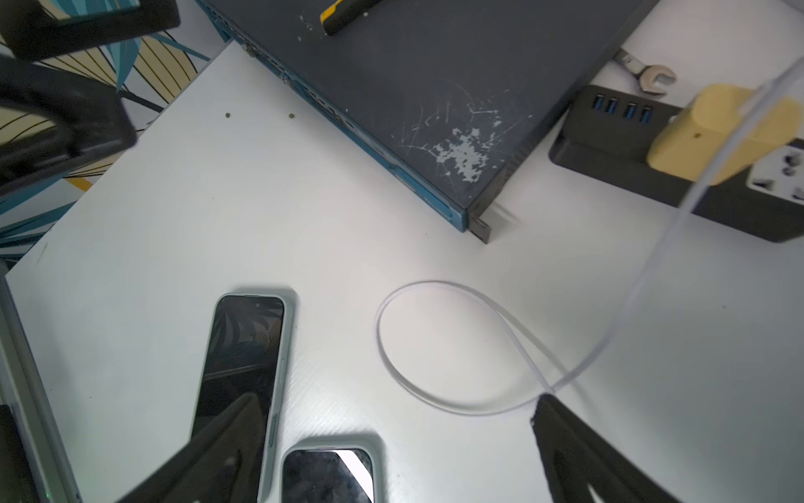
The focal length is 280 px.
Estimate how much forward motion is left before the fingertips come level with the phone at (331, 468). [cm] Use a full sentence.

The approach-axis offset between the TCP and the phone at (331, 468) is 5 centimeters.

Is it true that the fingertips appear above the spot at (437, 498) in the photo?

Yes.

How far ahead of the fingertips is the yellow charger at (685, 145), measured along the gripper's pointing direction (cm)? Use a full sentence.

The yellow charger at (685, 145) lies ahead of the gripper tips, along the gripper axis, by 11 centimeters.

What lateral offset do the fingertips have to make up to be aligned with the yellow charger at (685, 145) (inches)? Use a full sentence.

Relative to the jaws, the side-to-side position of the yellow charger at (685, 145) is 7 inches right.

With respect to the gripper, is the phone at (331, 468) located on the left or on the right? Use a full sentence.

With respect to the fingers, the phone at (331, 468) is located on the left.

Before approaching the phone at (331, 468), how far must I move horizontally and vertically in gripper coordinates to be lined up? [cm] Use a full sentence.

In the gripper's own frame, pointing the fingers straight at the phone at (331, 468) calls for a shift of 5 centimeters left and 13 centimeters down.

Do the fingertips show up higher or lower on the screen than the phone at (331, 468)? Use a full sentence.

In the picture, the fingertips appear higher than the phone at (331, 468).

